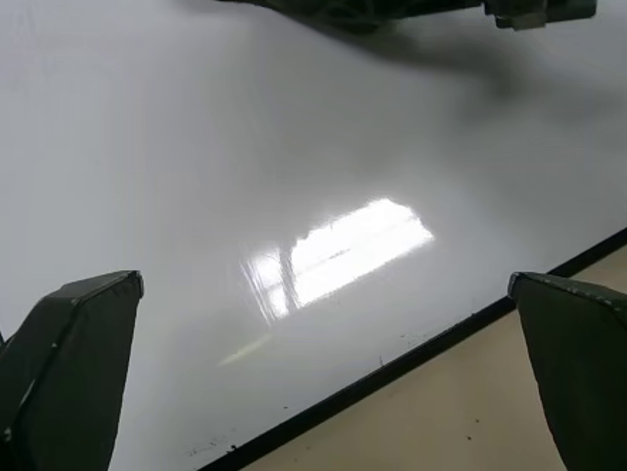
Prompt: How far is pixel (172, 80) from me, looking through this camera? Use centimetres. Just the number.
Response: 17.6

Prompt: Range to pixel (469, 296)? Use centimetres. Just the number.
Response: 17.4

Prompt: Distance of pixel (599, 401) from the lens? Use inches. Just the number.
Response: 3.1

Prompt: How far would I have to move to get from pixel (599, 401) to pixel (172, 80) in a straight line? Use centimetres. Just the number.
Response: 14.7

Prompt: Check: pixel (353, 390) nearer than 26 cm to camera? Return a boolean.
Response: true

